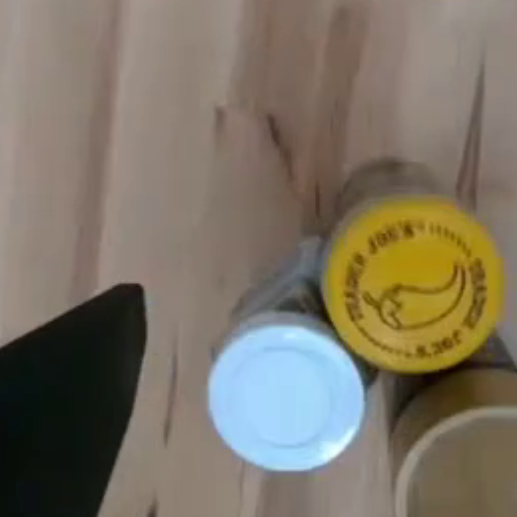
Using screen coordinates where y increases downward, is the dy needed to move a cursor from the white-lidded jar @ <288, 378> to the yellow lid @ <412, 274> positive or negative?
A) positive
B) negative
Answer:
B) negative
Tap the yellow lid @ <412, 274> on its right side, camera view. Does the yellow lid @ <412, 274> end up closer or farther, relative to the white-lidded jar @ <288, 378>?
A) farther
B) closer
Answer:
B) closer
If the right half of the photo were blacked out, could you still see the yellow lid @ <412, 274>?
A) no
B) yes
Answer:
A) no
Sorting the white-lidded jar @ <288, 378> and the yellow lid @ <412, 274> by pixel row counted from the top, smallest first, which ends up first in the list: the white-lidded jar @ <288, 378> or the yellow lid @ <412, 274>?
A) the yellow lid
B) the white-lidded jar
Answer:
A) the yellow lid
